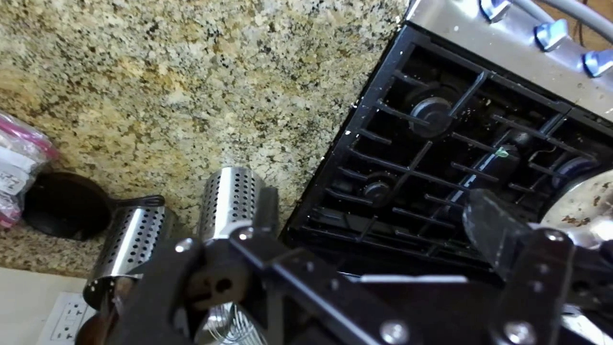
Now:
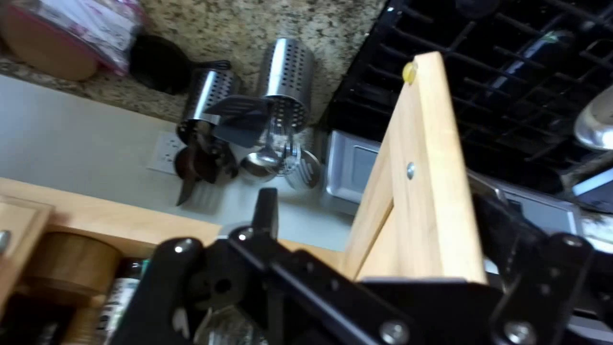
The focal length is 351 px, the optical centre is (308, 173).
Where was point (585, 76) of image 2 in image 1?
[535, 185]
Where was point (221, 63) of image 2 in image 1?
[152, 199]
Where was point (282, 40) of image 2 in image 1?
[228, 169]
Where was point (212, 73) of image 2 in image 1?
[139, 211]
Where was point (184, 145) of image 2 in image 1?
[92, 312]
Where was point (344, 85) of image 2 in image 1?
[298, 211]
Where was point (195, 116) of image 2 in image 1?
[114, 269]
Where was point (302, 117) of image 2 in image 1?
hidden
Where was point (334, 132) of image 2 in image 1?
hidden
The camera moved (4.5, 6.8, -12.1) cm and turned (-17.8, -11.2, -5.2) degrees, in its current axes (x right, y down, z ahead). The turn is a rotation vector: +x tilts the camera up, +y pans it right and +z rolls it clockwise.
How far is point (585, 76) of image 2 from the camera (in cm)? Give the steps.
Same point in image 1: (535, 185)
Lens distortion: small
Corrected for the turn = (535, 185) rotated by (17.8, 11.2, 5.2) degrees = (661, 95)
Disparity in x = 661 - 585 = 76 px
Pixels from centre = 661 - 308 = 353 px
Depth = (focal length * move right - pixels from centre * move ahead) / disparity = (351 * 4.5 - 353 * (-12.1)) / 76 = (1579.5 - (-4271.3)) / 76 = 5850.8 / 76 = 77.0 cm
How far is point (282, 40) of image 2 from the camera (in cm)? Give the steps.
Same point in image 1: (228, 169)
Lens distortion: small
Corrected for the turn = (228, 169) rotated by (17.8, 11.2, 5.2) degrees = (302, 53)
Disparity in x = 302 - 282 = 20 px
Pixels from centre = 302 - 308 = -6 px
Depth = (focal length * move right - pixels from centre * move ahead) / disparity = (351 * 4.5 - (-6) * (-12.1)) / 20 = (1579.5 - 72.6) / 20 = 1506.9 / 20 = 75.3 cm
